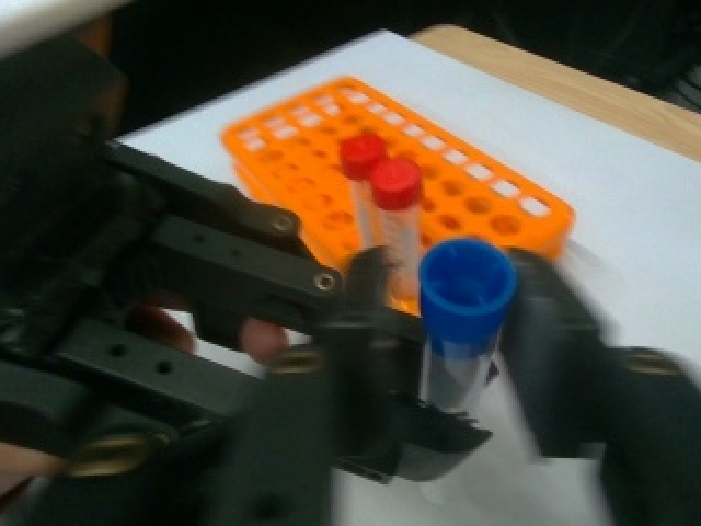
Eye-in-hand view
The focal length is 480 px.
Between the blue-capped tube seen at (467, 277) and the small red-capped tube seen at (364, 147), the one lying at greater depth is the small red-capped tube.
In the depth comparison of the orange rack and the red screw cap seen at (397, 174), the closer one is the red screw cap.
A grasp on the red screw cap seen at (397, 174) requires a jaw opening of about 19 millimeters.
